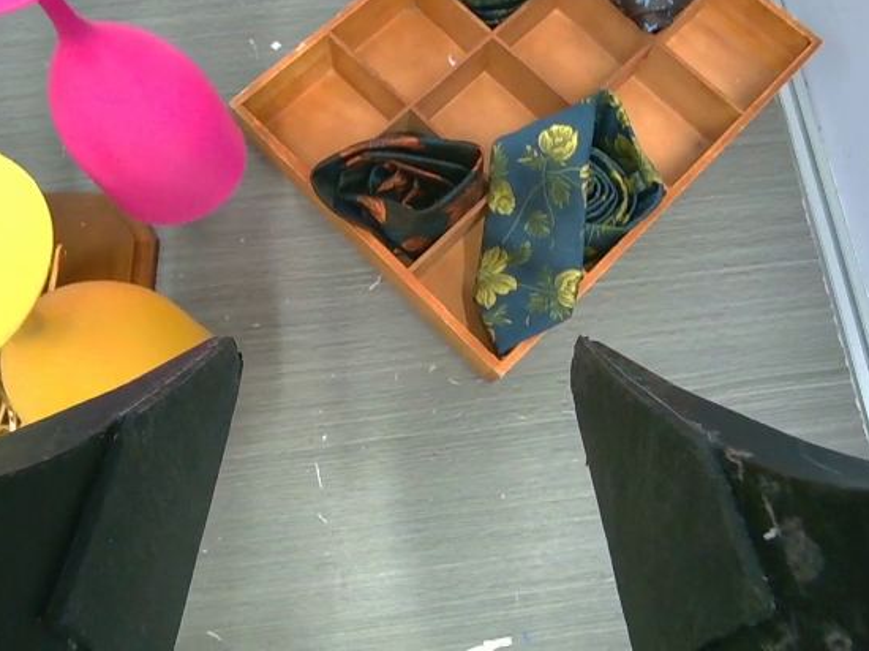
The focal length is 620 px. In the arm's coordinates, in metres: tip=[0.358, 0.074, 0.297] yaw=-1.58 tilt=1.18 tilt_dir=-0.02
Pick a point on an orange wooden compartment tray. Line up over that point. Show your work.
Orange wooden compartment tray: at (417, 49)
Going straight down, the gripper lands at: (404, 430)
Offset right in the picture ≈ 0.010 m
Offset up in the picture ≈ 0.290 m
Picture right, in the arm's axes = (cos(yaw), sin(yaw)) = (cos(-1.58), sin(-1.58)) = (-0.009, -1.000)
Picture up, in the arm's axes = (-sin(yaw), cos(yaw)) = (1.000, -0.009)
Move = offset right × picture right + offset up × picture up = 0.010 × (-0.009, -1.000) + 0.290 × (1.000, -0.009) = (0.290, -0.013) m
New position = tip + move = (0.358, 0.074) + (0.290, -0.013) = (0.648, 0.061) m
Distance to move = √(0.290² + (-0.013)²) = 0.290 m
Lined up to begin with (within 0.02 m)? 0.290 ≥ 0.02, so no
